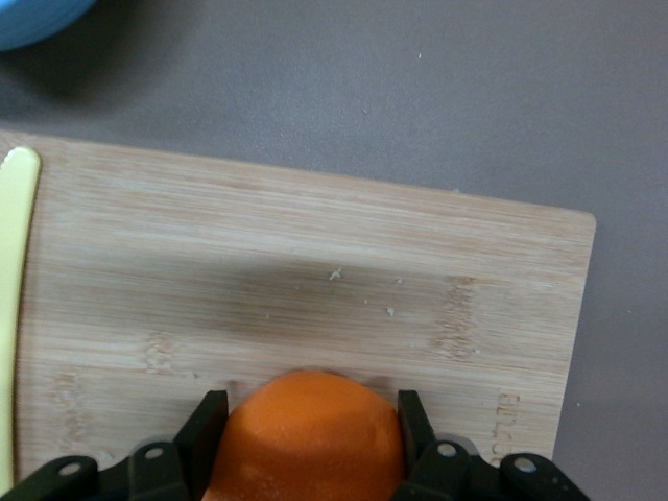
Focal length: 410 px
1. Tell me which of the point at (618, 166) and the orange at pixel (314, 438) is more distant from the lens.
the point at (618, 166)
2. What distance separates the point at (108, 420) from the camera?
16.7 centimetres
3. Depth of the point at (505, 63) from the viewer?
17.9 centimetres
4. quick q: the point at (567, 249) farther from cam than the point at (501, 479)?
yes
5. how far away is the point at (188, 358) from the camera in this shot
16.7 centimetres
6. How far is the point at (398, 175) from where the picture was taken?
18.0 centimetres
